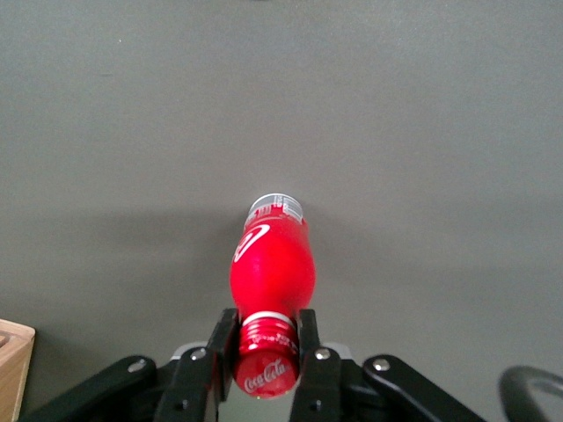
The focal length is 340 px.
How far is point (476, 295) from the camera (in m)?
0.329
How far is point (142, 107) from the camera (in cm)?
27.3
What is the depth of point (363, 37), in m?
0.266
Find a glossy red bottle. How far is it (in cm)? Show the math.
Location: (273, 268)
Edge pixels: (232, 295), (311, 295)
Size in pixels = 311 - 232 = 79 px
Real size ~ 4.0 cm
Distance = focal length * real size / size in pixels = 340 * 4.0 / 79 = 17.2 cm
